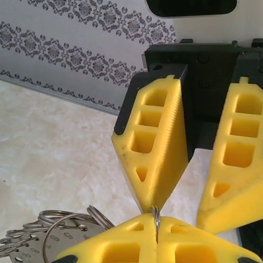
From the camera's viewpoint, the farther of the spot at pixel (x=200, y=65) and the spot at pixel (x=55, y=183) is the spot at pixel (x=55, y=183).
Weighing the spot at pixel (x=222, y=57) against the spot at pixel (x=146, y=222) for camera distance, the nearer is the spot at pixel (x=146, y=222).
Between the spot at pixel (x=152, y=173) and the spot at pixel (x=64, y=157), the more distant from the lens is the spot at pixel (x=64, y=157).
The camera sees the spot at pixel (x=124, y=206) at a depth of 0.48 m.
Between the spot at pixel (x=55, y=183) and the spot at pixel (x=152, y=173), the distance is 0.41 m.
